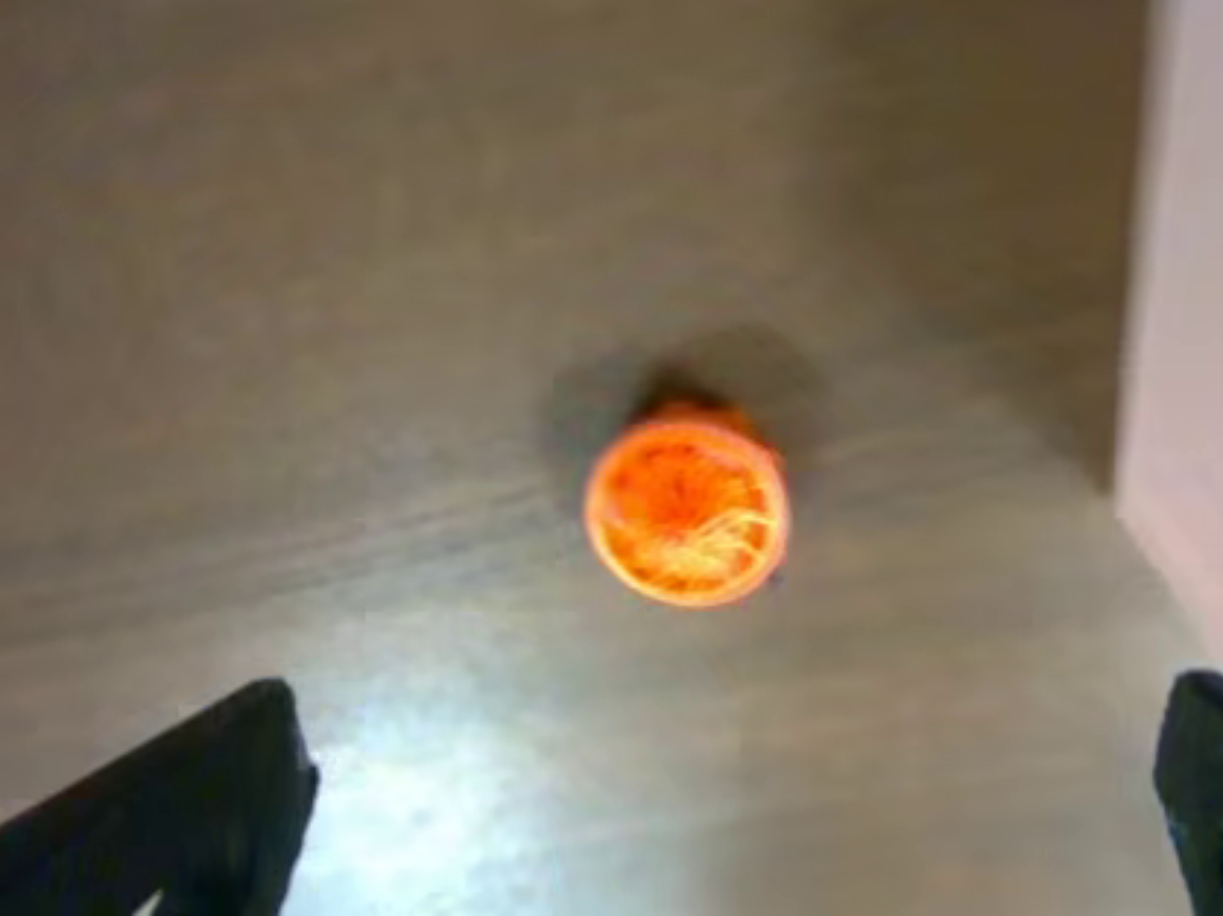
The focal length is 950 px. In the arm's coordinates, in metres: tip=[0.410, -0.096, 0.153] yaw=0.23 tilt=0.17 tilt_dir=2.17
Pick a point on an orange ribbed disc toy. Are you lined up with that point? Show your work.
Orange ribbed disc toy: at (686, 496)
Going straight down, the gripper lands at: (779, 336)
Gap right in the image ≈ -0.022 m
Gap up in the image ≈ -0.036 m
Image right, in the arm's axes = (cos(yaw), sin(yaw)) = (cos(0.23), sin(0.23)) = (0.974, 0.228)
Image up, in the arm's axes = (-sin(yaw), cos(yaw)) = (-0.228, 0.974)
Move = gap right * image right + gap up * image up = -0.022 * (0.974, 0.228) + (-0.036) * (-0.228, 0.974) = (-0.013, -0.040) m
Goal = tip + move = (0.410, -0.096) + (-0.013, -0.040) = (0.397, -0.136) m
Length of the move = sqrt((-0.013)^2 + (-0.040)^2) = 0.042 m
Lined up (within 0.02 m)? 0.042 >= 0.02, so no
